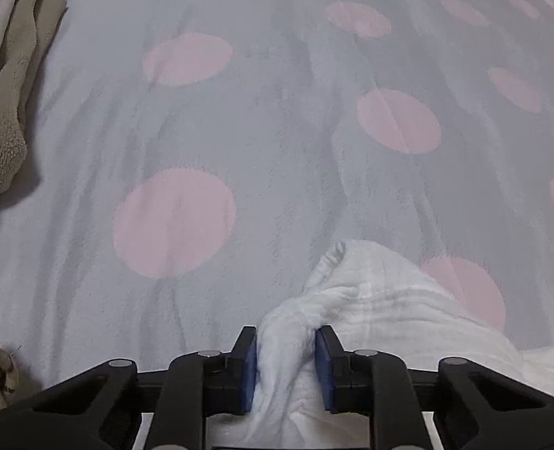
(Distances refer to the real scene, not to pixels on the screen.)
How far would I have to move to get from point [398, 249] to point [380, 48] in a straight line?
202 millimetres
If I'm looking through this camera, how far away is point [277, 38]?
322 millimetres
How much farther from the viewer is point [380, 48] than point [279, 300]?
129 millimetres
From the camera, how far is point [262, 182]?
244 millimetres
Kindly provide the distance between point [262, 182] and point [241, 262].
53 millimetres
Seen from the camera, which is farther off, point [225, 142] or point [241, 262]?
Point [225, 142]
